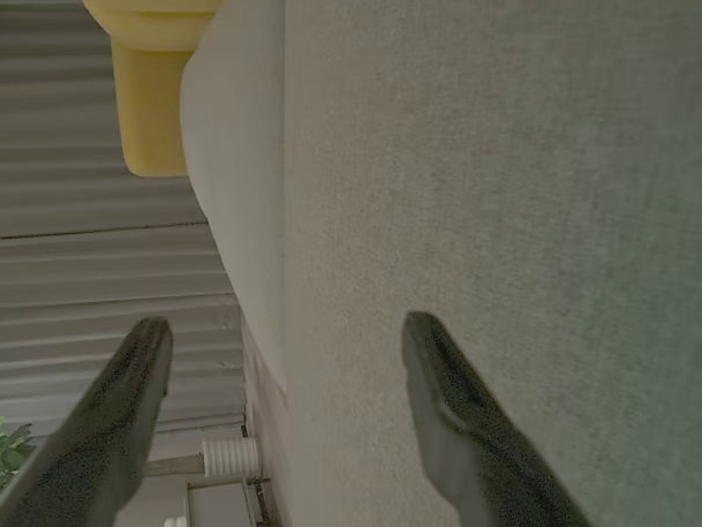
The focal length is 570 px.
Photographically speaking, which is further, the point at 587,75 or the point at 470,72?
the point at 470,72

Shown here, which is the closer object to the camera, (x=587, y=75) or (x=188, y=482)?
(x=587, y=75)

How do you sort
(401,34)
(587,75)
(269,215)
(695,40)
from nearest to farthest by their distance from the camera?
1. (695,40)
2. (587,75)
3. (401,34)
4. (269,215)

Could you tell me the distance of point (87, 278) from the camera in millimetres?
3567

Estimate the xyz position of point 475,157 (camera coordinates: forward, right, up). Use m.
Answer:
(0.159, 0.033, 0.028)

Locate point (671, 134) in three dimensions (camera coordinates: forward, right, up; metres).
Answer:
(0.108, 0.056, 0.023)

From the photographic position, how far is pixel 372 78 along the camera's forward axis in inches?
8.46

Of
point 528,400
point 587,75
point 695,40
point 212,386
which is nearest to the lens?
point 695,40

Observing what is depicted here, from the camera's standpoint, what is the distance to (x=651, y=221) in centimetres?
11.3

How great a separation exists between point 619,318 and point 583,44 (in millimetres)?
56

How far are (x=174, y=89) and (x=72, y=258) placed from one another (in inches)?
61.33

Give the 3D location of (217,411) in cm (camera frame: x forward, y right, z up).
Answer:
(407.9, -99.0, -109.4)

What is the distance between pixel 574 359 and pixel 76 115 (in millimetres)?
3719

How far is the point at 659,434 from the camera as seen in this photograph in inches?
4.49

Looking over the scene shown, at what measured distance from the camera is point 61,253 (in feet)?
11.392

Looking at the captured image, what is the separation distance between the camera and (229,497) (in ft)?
9.785

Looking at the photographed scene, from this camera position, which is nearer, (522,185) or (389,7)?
(522,185)

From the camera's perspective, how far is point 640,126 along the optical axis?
114 millimetres

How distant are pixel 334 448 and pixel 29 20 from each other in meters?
3.683

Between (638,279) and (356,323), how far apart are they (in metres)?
0.138

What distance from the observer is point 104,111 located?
131.66 inches

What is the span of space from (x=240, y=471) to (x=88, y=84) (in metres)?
2.488

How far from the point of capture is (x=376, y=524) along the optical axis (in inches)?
9.23
